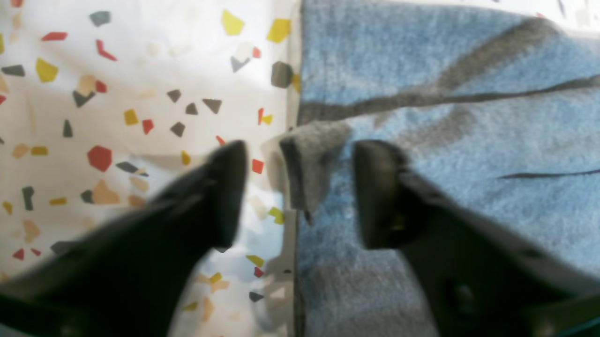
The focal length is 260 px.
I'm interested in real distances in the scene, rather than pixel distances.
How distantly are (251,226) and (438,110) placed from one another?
0.13 meters

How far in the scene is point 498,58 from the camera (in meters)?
0.15

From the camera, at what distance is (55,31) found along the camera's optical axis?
0.12 m

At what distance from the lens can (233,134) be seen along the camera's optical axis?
0.484ft

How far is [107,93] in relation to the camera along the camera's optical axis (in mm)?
135

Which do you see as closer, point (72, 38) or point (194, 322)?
point (72, 38)

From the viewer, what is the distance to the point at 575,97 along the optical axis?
158 mm

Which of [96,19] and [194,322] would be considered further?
[194,322]

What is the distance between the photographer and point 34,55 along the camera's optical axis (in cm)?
12.6

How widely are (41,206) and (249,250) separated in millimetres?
122

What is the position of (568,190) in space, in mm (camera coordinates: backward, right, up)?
(-174, 184, -14)

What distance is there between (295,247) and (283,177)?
0.160ft

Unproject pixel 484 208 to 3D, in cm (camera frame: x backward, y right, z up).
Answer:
(-16.0, 11.5, -2.4)

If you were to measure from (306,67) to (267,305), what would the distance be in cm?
15.9

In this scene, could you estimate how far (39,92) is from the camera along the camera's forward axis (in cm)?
13.1

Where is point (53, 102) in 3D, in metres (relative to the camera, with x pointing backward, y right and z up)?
(-0.133, -0.133, 0.036)

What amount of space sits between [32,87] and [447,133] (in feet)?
0.74

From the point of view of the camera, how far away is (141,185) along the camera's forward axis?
0.490 feet

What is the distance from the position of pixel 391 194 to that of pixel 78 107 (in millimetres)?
164

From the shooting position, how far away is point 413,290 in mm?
159
